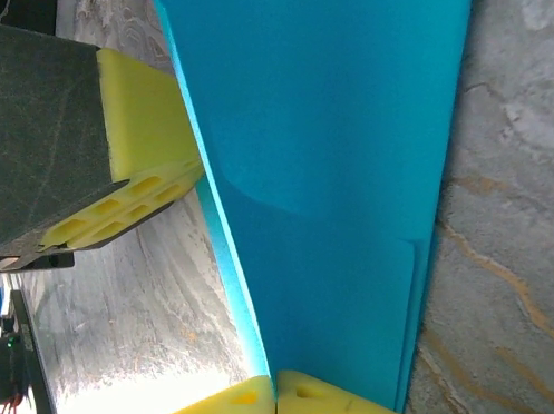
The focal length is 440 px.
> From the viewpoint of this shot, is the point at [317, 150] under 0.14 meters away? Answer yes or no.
yes
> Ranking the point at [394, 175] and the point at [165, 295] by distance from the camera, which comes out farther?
point at [165, 295]
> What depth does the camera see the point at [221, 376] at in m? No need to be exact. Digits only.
0.13
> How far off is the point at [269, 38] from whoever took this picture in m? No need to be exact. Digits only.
0.09
